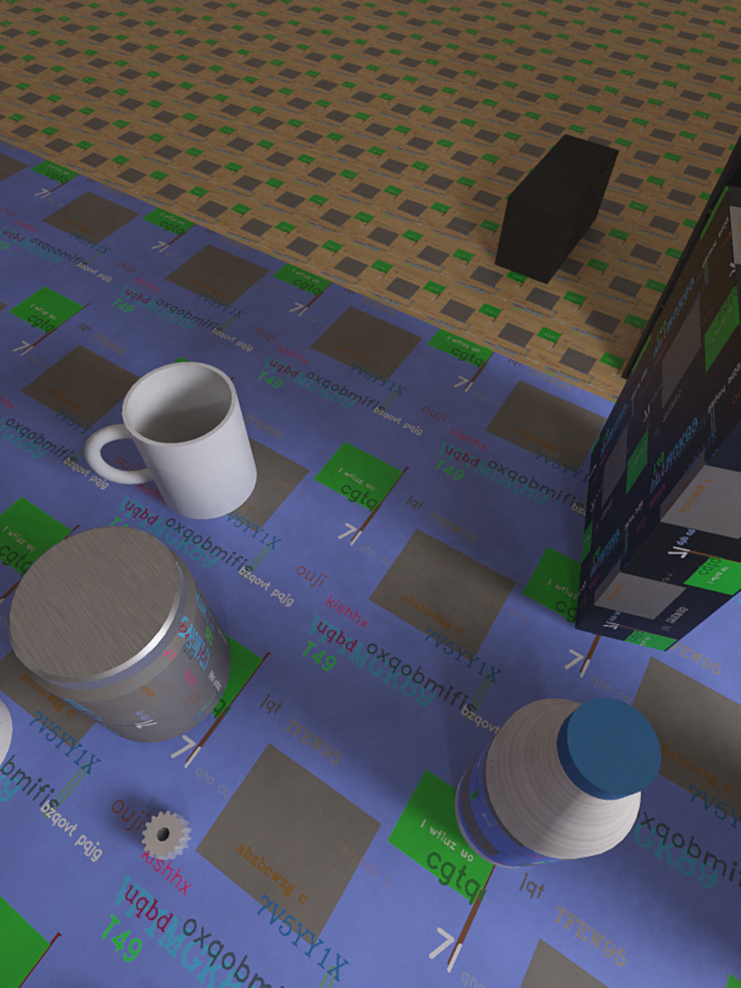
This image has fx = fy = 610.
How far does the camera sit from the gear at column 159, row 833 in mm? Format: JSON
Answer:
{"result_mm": 337}
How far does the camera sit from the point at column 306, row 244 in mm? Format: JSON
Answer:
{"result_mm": 1903}
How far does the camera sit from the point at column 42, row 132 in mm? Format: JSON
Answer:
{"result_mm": 2262}
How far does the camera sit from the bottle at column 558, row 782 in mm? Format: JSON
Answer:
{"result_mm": 215}
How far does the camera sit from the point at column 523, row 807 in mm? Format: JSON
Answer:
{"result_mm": 231}
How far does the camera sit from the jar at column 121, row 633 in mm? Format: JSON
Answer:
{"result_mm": 286}
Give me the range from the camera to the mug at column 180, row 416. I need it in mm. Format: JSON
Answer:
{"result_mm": 464}
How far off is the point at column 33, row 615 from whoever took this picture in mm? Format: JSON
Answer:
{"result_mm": 291}
